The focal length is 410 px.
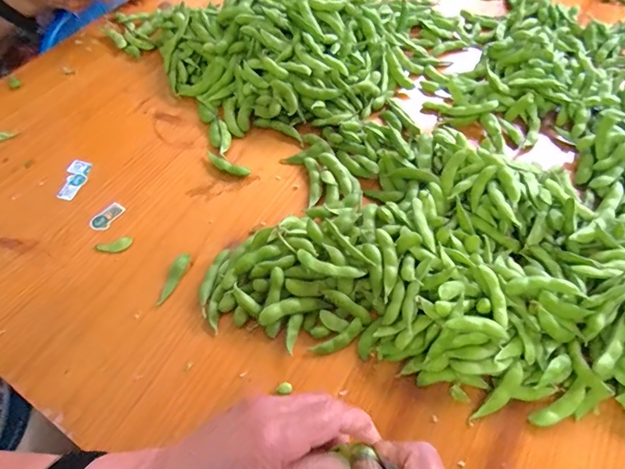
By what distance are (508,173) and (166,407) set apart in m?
0.353

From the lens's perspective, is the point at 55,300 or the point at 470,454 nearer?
the point at 470,454

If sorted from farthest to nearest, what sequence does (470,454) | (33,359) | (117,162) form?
(117,162) → (33,359) → (470,454)

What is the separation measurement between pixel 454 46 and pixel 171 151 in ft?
1.304

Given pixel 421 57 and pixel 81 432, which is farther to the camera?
pixel 421 57

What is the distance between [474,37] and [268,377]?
0.525m

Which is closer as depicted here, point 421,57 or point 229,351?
point 229,351

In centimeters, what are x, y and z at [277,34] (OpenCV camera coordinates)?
(-4.1, -22.9, 47.4)

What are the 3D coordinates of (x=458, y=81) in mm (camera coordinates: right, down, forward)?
(182, -191, 516)

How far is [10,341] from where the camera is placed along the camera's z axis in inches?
13.71

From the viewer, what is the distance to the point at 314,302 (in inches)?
13.85

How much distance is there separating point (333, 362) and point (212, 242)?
161 millimetres

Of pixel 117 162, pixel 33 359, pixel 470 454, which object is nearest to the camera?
pixel 470 454

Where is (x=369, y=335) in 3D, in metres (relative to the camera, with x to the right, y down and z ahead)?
(0.047, 0.083, 0.342)

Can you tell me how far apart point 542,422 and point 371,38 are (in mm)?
440

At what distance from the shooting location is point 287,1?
19.11 inches

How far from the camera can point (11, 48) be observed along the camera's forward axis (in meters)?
0.624

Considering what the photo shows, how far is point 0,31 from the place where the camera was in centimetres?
59.3

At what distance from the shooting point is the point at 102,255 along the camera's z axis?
0.389 meters

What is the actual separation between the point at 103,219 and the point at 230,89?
20.8 cm

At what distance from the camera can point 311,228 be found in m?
0.361

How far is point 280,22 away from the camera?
1.559 ft

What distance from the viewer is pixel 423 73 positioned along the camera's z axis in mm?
531
